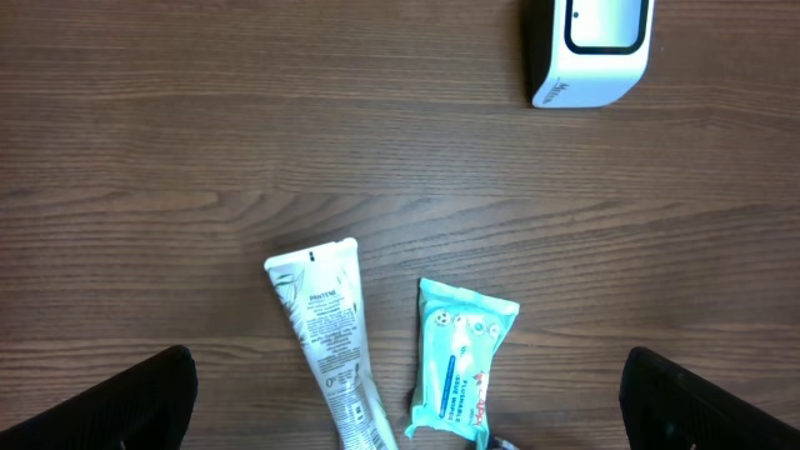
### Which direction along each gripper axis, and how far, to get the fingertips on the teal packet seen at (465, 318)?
5.5 centimetres right, 14.9 centimetres down and 20.5 centimetres forward

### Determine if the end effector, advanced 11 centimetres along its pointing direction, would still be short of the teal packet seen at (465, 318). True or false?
true

